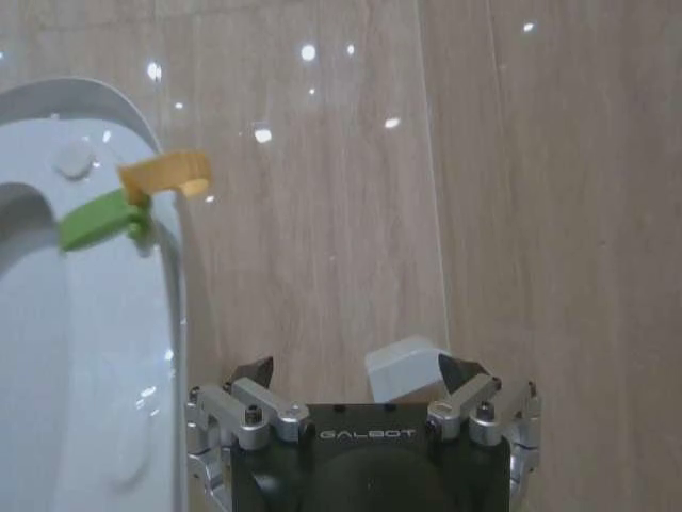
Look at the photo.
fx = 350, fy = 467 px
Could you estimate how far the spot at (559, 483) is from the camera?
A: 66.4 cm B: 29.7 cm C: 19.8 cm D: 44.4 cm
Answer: B
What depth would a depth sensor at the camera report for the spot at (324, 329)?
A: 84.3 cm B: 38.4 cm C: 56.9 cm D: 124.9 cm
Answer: C
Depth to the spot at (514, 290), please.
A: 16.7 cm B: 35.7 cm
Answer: B
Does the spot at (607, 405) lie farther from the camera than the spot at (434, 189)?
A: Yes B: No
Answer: B
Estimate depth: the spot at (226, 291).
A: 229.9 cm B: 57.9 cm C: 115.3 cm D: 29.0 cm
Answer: B
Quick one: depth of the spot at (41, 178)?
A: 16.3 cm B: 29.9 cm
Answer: B
